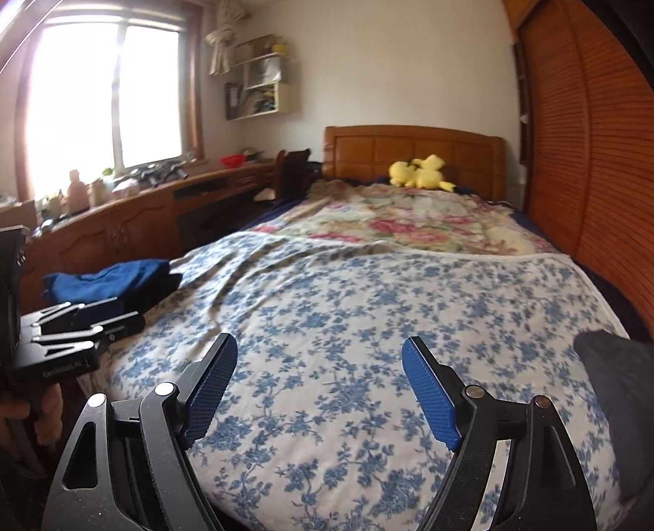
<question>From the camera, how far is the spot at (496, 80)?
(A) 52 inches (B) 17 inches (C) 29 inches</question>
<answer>(A)</answer>
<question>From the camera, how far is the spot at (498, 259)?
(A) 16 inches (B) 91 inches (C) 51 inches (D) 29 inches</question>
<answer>(D)</answer>
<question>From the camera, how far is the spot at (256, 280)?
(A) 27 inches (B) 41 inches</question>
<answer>(A)</answer>
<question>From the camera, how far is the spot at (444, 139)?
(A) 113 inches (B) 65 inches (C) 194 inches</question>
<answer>(B)</answer>
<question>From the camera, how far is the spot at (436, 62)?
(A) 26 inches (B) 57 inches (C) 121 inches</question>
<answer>(B)</answer>
